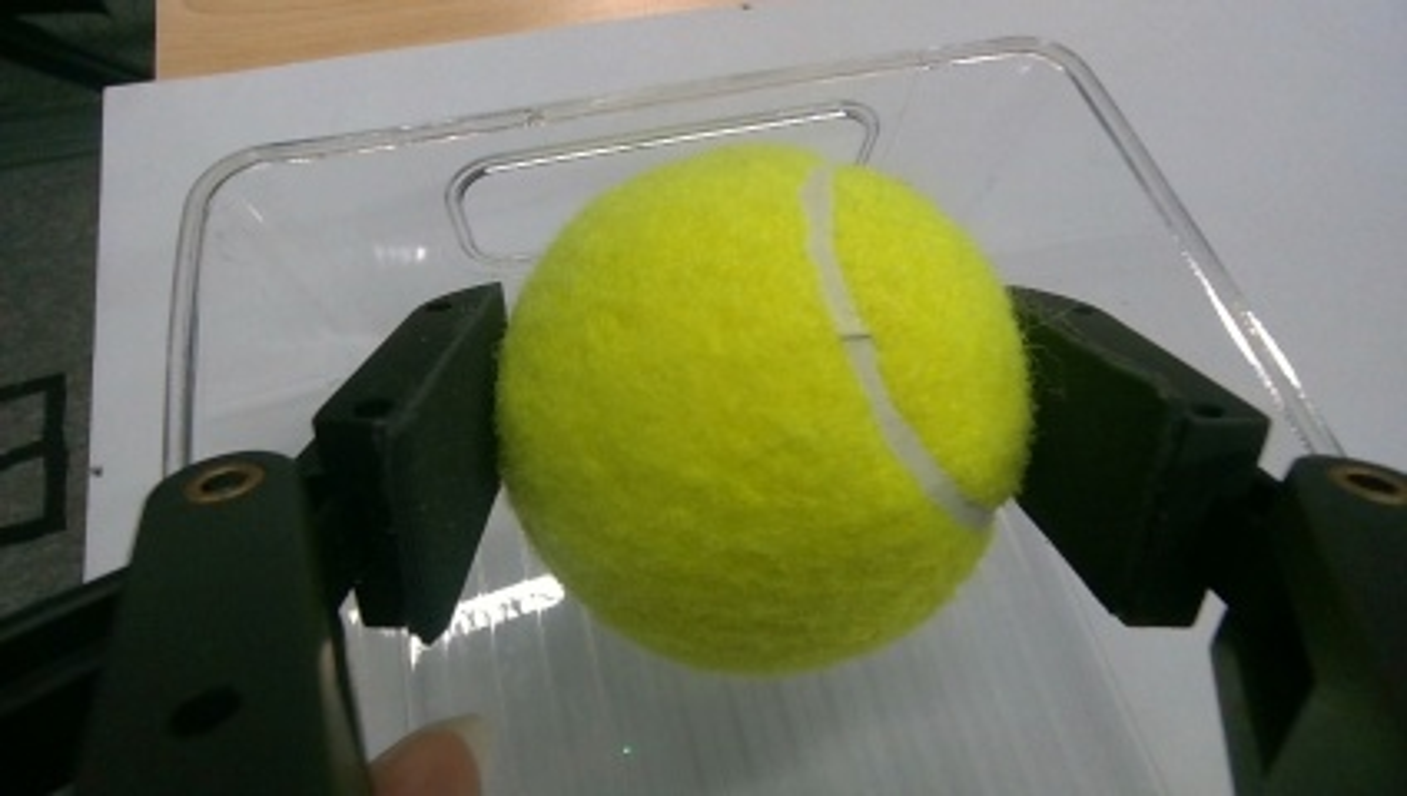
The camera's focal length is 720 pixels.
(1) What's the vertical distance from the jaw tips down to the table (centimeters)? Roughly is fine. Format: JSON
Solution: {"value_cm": 7}
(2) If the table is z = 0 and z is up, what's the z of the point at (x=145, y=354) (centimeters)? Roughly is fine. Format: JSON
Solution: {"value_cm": 0}
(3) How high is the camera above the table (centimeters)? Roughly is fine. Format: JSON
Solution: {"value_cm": 17}
